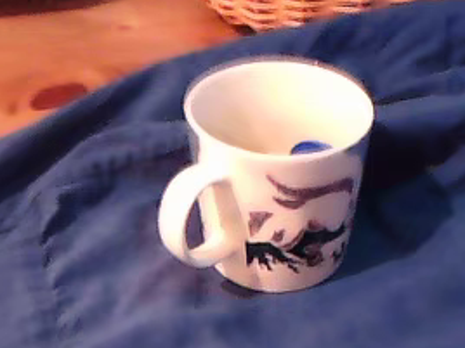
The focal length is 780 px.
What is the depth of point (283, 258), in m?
0.355
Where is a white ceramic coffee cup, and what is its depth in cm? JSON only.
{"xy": [278, 174], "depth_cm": 32.0}
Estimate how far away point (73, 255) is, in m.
0.368
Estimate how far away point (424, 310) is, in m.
0.362
